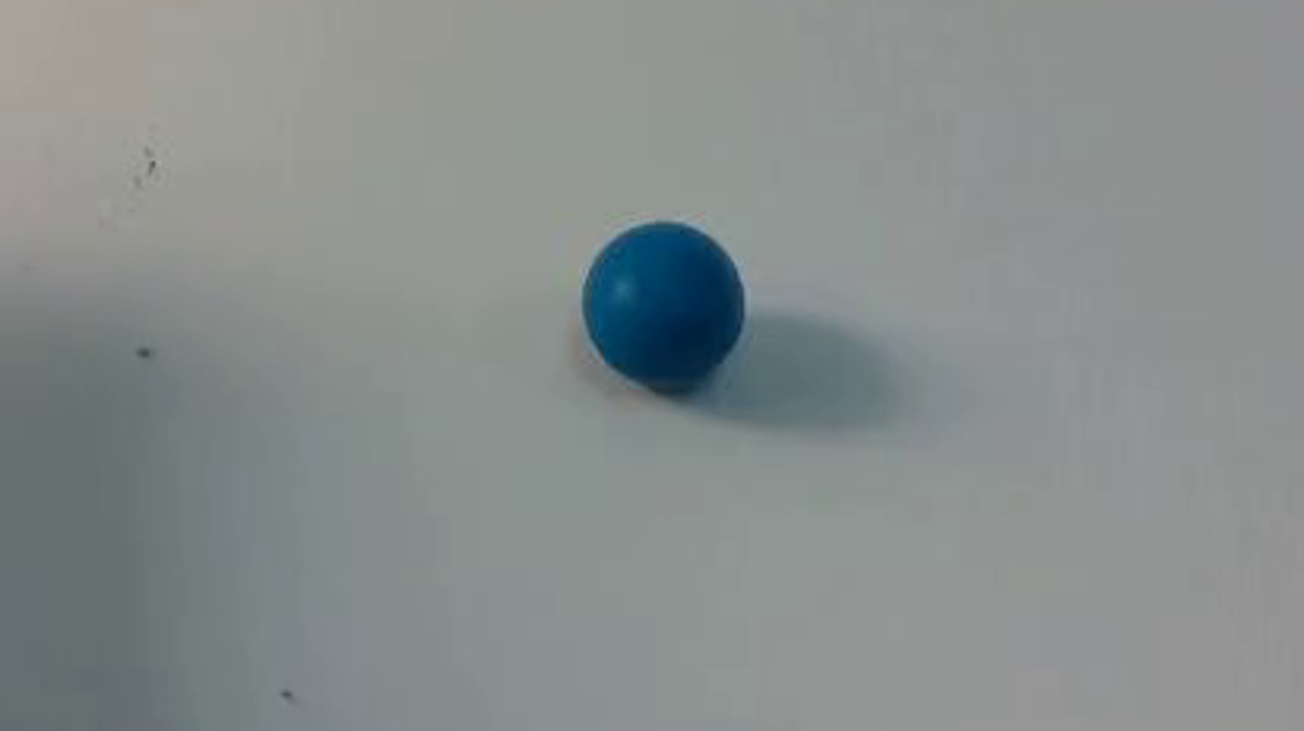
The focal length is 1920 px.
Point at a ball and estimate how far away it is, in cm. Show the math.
Pixel: (666, 302)
Edge pixels: (596, 260), (730, 350)
Apparent span = √((730 − 596)² + (350 − 260)²) = 161 px
Physical span ≈ 4.1 cm
Depth = focal length × physical span / apparent span = 1920 × 4.1 / 161 = 48.9 cm
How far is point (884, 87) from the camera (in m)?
0.58
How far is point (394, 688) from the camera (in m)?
0.45
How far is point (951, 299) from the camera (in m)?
0.53
